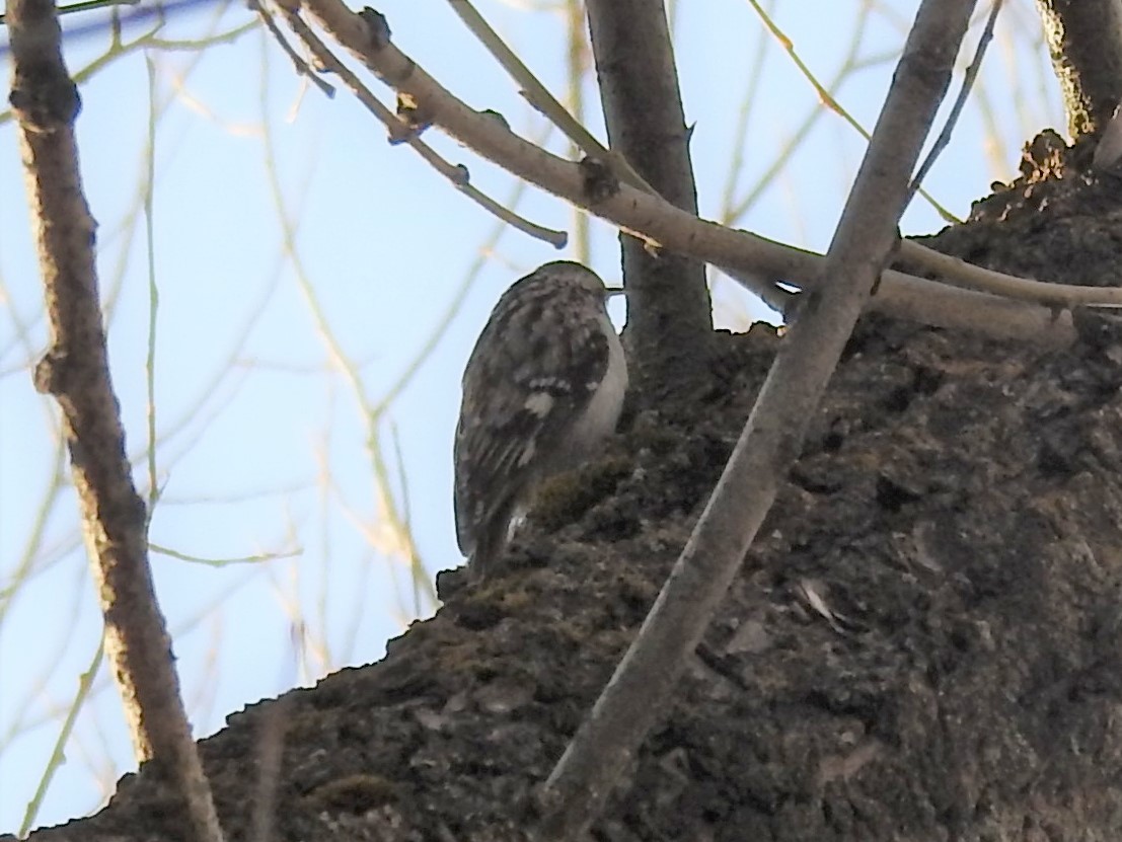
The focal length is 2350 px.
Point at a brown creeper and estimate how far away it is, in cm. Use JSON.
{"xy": [533, 399], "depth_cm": 79.2}
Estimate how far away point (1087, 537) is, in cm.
51.1
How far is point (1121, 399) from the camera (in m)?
0.549
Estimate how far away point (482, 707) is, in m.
0.463
